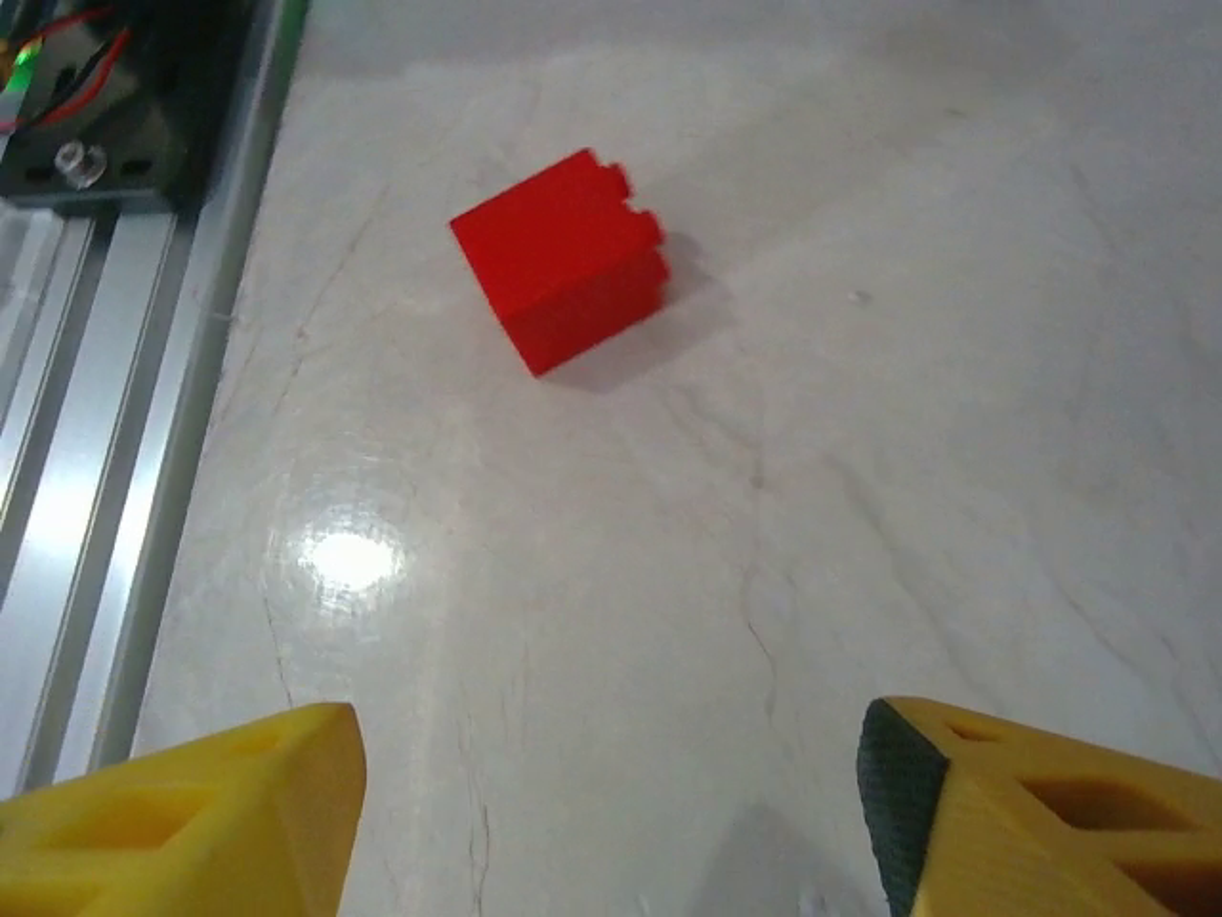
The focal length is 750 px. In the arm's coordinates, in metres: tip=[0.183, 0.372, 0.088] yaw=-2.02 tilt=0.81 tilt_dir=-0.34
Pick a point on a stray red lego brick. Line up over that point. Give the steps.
Stray red lego brick: pixel (558, 260)
Spot straight below the gripper: (653, 736)
Error right in the picture ≈ -0.016 m
Error up in the picture ≈ 0.102 m
Picture right, in the arm's axes = (cos(yaw), sin(yaw)) = (cos(-2.02), sin(-2.02)) = (-0.434, -0.901)
Picture up, in the arm's axes = (-sin(yaw), cos(yaw)) = (0.901, -0.434)
Move = error right × picture right + error up × picture up = -0.016 × (-0.434, -0.901) + 0.102 × (0.901, -0.434) = (0.099, -0.030) m
Goal = tip + move = (0.183, 0.372) + (0.099, -0.030) = (0.282, 0.342) m
Distance to move = √(0.099² + (-0.030)²) = 0.103 m
Lined up before moving (within 0.02 m)? 0.103 ≥ 0.02, so no
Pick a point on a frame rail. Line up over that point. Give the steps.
Frame rail: pixel (115, 478)
Spot straight below the gripper: (653, 736)
Error right in the picture ≈ -0.147 m
Error up in the picture ≈ 0.069 m
Picture right, in the arm's axes = (cos(yaw), sin(yaw)) = (cos(-2.02), sin(-2.02)) = (-0.434, -0.901)
Picture up, in the arm's axes = (-sin(yaw), cos(yaw)) = (0.901, -0.434)
Move = error right × picture right + error up × picture up = -0.147 × (-0.434, -0.901) + 0.069 × (0.901, -0.434) = (0.126, 0.103) m
Goal = tip + move = (0.183, 0.372) + (0.126, 0.103) = (0.309, 0.475) m
Distance to move = √(0.126² + 0.103²) = 0.163 m
Lined up before moving (within 0.02 m)? 0.163 ≥ 0.02, so no
